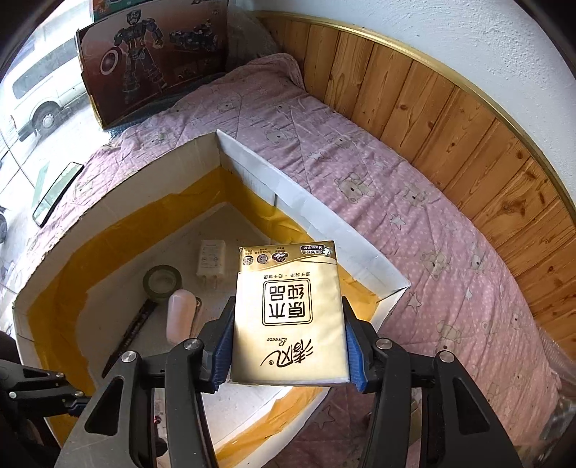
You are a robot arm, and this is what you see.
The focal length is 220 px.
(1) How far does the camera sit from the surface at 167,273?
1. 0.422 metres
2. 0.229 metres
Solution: 2
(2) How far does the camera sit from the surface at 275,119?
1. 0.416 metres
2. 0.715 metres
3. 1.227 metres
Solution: 1
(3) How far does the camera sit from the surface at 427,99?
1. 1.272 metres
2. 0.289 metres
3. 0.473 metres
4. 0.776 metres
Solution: 2
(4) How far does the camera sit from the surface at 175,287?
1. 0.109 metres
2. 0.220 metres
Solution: 2
